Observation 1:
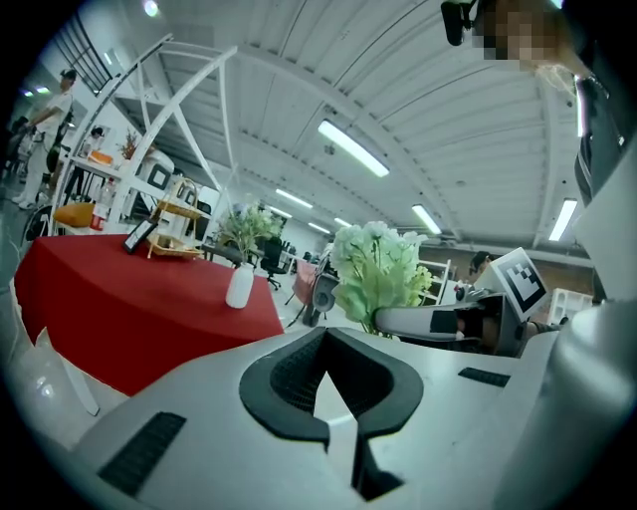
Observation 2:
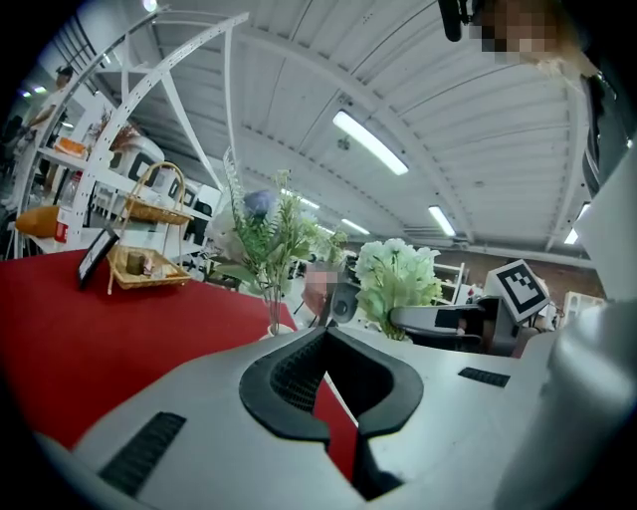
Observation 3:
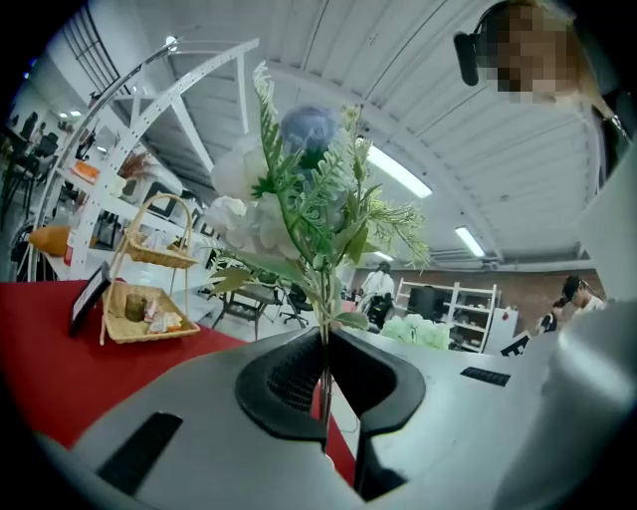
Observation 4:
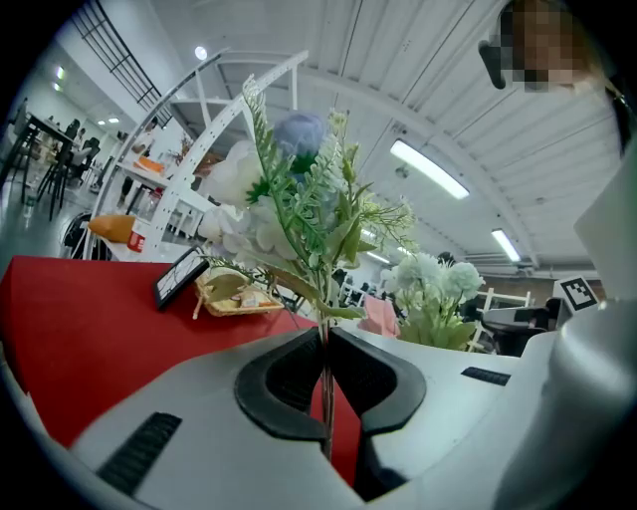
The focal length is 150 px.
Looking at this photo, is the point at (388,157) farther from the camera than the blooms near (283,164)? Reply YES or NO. YES.
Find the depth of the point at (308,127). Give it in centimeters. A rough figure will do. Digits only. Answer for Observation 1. 202
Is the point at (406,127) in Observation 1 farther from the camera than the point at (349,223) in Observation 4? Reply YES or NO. YES.
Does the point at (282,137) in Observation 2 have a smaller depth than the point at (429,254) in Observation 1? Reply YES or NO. YES.
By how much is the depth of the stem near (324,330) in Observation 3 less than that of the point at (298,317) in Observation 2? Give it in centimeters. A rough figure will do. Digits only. 223
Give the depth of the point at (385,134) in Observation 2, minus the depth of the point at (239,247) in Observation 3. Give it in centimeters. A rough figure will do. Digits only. 145
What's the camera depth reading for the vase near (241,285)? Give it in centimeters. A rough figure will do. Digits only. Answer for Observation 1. 38
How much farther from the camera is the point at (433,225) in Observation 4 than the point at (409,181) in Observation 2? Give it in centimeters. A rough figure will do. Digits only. 71
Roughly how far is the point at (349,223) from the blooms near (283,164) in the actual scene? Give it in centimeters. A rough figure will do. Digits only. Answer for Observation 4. 6
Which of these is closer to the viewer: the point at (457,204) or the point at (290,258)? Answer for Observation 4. point at (290,258)
